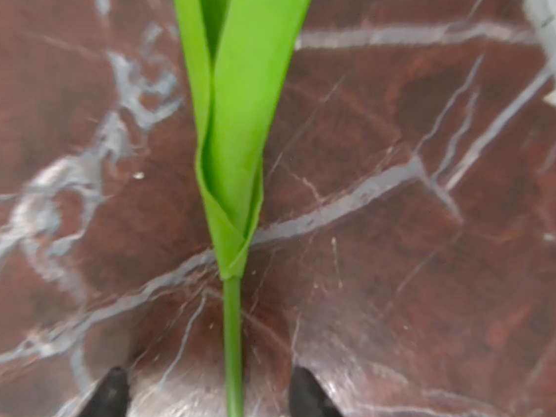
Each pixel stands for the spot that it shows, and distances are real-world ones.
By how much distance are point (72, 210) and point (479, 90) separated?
12.5 centimetres

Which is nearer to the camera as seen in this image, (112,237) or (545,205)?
(112,237)

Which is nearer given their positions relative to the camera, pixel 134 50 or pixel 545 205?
pixel 134 50

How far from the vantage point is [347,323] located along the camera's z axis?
109 mm

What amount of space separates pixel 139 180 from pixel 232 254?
0.035 m

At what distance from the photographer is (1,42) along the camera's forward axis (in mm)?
80

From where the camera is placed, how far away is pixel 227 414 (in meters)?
0.104

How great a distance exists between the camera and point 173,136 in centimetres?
9.3

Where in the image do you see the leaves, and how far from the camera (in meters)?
(236, 125), 0.080 meters

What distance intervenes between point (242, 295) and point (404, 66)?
79mm

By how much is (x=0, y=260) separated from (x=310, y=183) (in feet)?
0.313

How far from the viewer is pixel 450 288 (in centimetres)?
11.5

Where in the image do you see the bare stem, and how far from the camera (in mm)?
[234, 356], 101 mm

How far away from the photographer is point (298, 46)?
0.098 metres

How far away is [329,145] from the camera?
103 millimetres

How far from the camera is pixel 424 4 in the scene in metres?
0.105

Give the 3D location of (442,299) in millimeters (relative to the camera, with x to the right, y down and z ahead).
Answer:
(47, 25, 115)

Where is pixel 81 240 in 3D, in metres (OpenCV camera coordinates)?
(-0.059, 0.009, 0.090)
